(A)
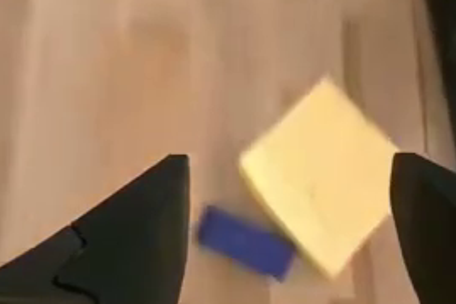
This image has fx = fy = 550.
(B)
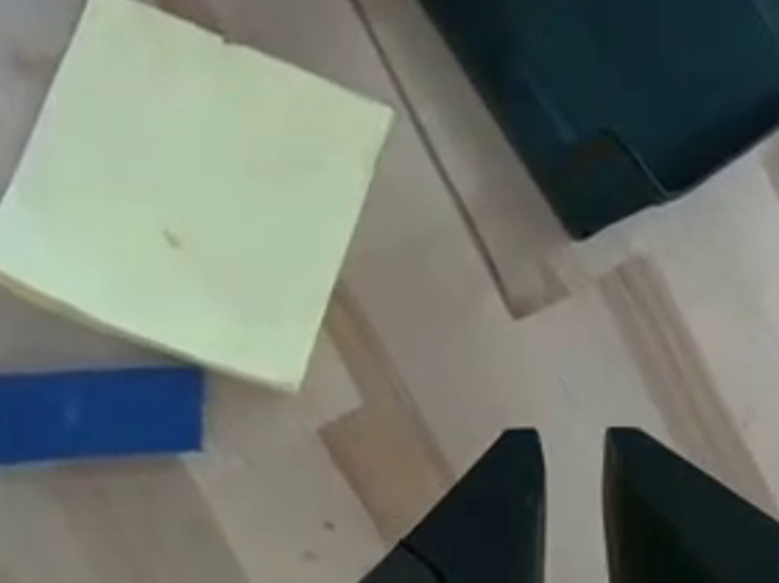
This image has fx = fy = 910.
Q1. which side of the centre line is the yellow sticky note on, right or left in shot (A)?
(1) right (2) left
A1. 1

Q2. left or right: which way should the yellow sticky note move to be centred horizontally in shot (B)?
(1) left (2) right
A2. 2

